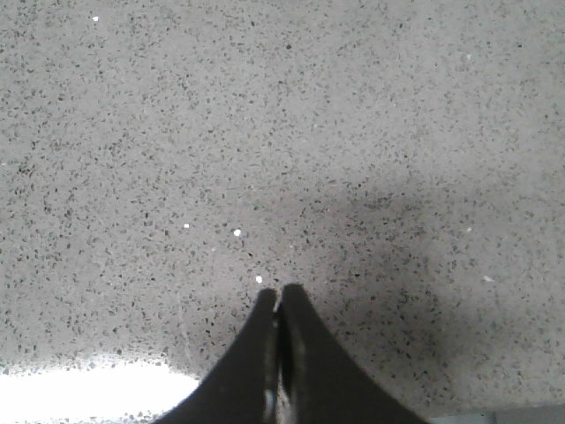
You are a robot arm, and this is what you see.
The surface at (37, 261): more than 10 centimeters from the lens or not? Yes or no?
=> Yes.
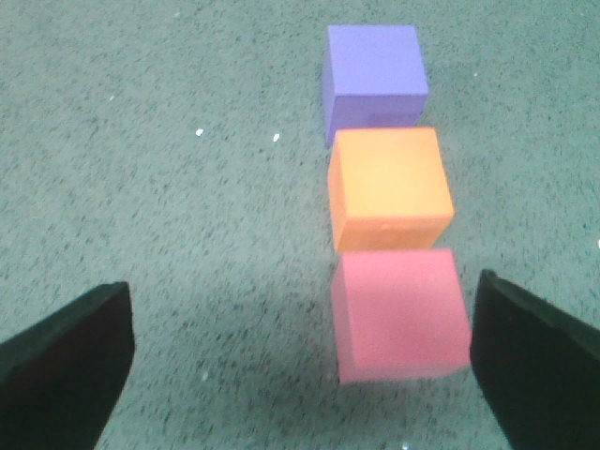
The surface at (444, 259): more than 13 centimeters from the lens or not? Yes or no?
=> Yes.
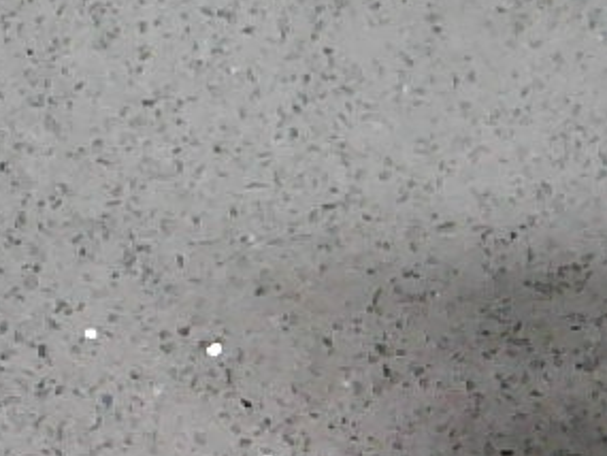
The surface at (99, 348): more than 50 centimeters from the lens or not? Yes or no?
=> No.
